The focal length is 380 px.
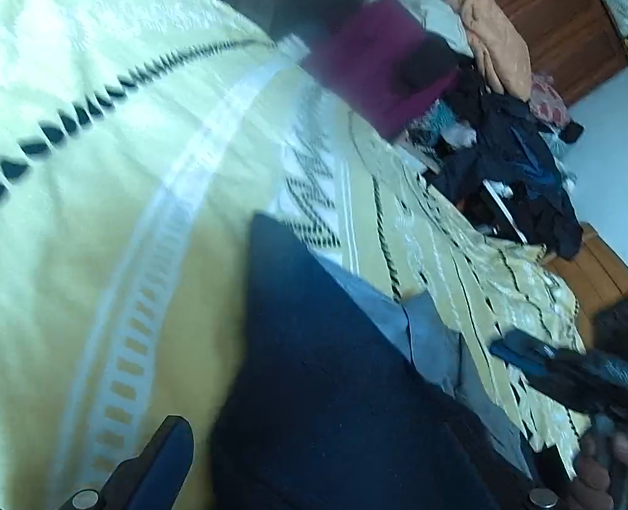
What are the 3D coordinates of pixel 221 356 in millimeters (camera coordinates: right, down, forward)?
(-42, 45, 162)

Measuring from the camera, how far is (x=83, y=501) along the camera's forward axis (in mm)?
57

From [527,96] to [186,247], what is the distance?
1.904 metres

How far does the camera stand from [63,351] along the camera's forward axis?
106 mm

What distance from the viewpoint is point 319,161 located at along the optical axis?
1.585 ft

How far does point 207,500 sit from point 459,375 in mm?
379

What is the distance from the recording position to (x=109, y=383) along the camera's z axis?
112mm

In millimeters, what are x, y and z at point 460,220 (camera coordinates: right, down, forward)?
(543, -145, 1346)

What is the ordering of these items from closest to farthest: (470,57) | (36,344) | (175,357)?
(36,344)
(175,357)
(470,57)

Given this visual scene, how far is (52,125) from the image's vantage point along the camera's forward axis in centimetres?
16.7

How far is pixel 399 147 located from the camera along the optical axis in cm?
141.9

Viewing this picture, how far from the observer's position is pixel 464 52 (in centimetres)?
132.7

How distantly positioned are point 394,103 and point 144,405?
4.797 feet

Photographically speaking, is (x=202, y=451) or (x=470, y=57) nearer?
(x=202, y=451)

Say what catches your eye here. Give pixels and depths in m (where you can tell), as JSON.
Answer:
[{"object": "small navy garment", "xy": [353, 405]}, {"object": "yellow patterned bedspread", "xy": [13, 158], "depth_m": 0.135}]

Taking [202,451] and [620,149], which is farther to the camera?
[620,149]

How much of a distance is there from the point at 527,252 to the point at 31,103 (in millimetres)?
1621

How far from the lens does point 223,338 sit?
0.170 meters
